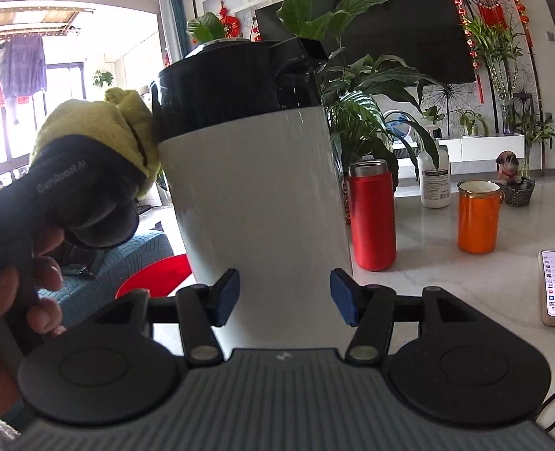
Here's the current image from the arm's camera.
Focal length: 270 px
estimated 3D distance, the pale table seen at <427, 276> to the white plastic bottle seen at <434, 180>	0.274 m
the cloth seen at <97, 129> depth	0.112 m
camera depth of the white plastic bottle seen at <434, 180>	0.522 m
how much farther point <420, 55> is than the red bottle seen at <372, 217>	1.223 m
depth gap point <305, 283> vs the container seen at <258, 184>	0.022 m
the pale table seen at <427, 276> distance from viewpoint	0.349 m
